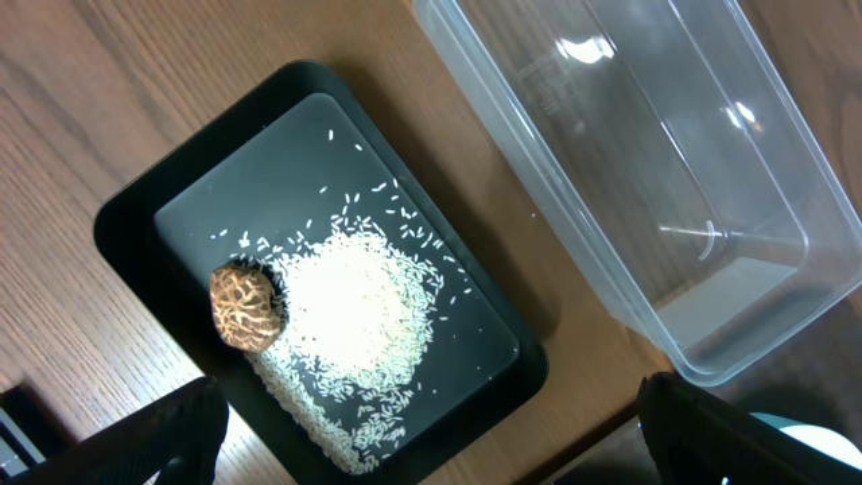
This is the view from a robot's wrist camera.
To grab the black tray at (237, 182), do I steer left or right? Answer: left
Determine if the end effector, advanced 19 inches along its pointing direction, would still be short of the black tray. (Y/N) Answer: N
